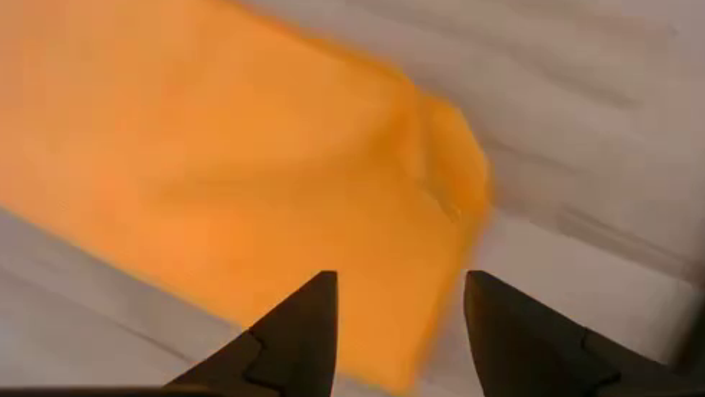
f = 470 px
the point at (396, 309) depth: 22 cm
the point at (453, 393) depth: 22 cm
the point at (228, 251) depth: 24 cm
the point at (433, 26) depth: 20 cm
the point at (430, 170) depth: 21 cm
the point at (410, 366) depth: 23 cm
